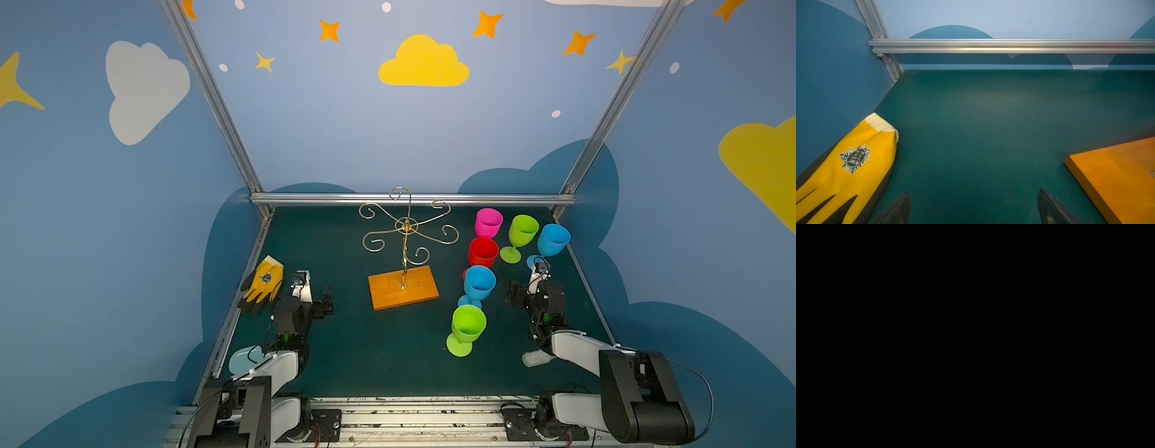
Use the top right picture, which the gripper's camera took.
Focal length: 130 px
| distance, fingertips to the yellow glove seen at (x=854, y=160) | 0.191m. |
